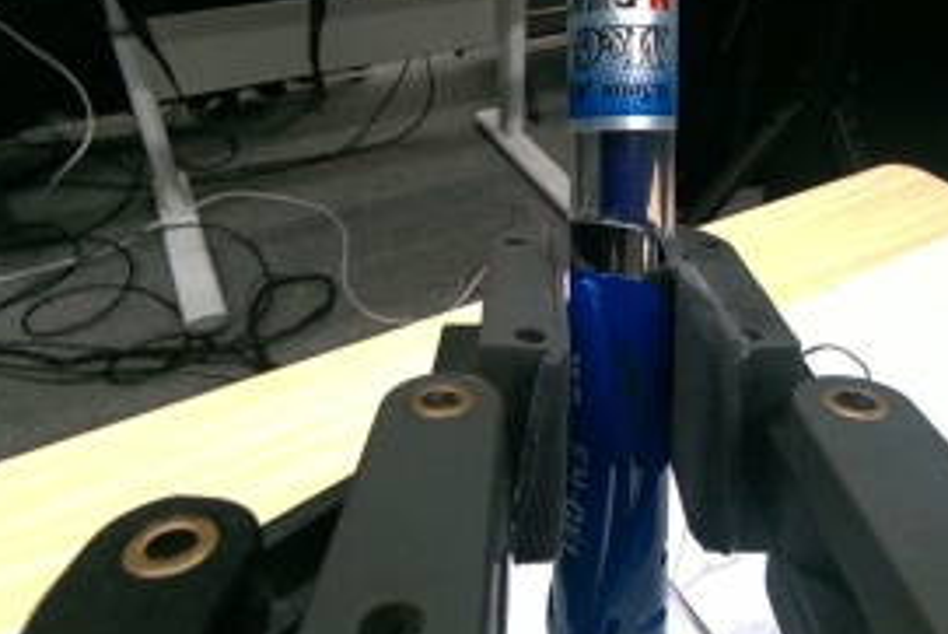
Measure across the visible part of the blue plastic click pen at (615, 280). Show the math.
Physical size ≈ 1.2 cm
Edges: (572, 280), (666, 282)
Size in the image = sqrt((666 - 572)^2 + (282 - 280)^2) = 94 px
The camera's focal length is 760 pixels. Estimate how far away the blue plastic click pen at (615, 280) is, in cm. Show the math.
Depth = focal length * physical size / size in the image = 760 * 1.2 / 94 = 9.7 cm
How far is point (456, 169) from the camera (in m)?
1.72
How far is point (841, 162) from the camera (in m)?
1.37
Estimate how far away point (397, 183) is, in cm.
166.7
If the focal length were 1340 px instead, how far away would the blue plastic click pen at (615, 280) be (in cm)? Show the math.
Depth = focal length * physical size / size in the image = 1340 * 1.2 / 94 = 17.1 cm
